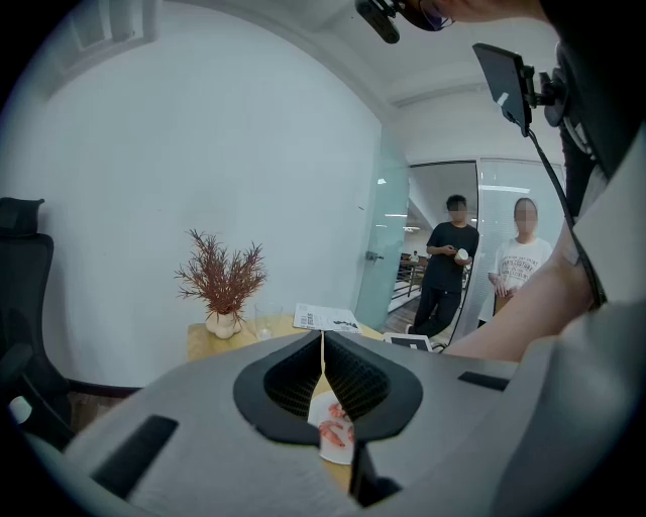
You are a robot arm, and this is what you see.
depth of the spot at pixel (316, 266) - 106.7 centimetres
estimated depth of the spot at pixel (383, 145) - 124.6 centimetres
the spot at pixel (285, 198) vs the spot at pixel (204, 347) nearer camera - the spot at pixel (204, 347)
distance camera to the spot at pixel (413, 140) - 166.7 centimetres
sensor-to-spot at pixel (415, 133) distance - 163.0 centimetres
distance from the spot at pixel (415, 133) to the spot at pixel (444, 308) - 231.3 centimetres
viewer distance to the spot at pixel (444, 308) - 117.4 centimetres
